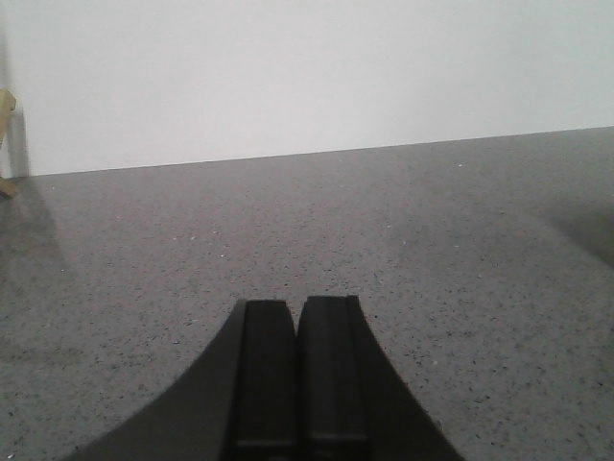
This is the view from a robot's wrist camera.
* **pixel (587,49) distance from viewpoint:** 66 cm
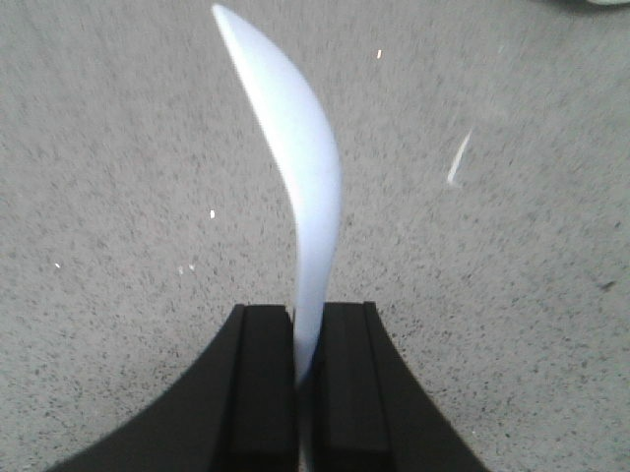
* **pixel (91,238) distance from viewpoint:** 37 cm
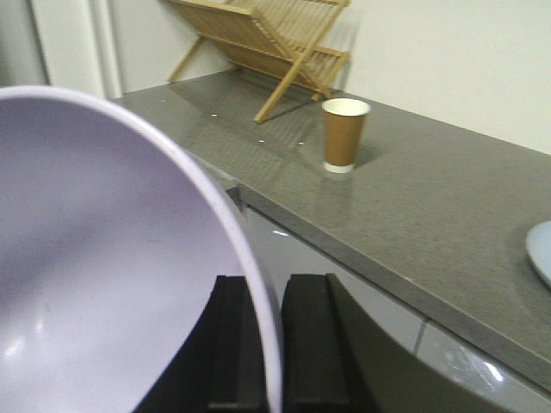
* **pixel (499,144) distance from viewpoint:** 102 cm
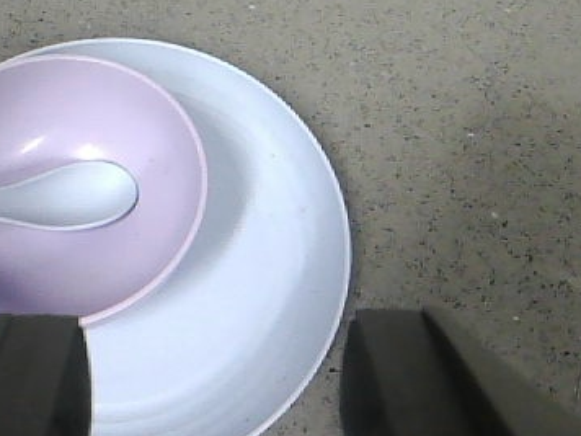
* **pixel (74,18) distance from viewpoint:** 45 cm
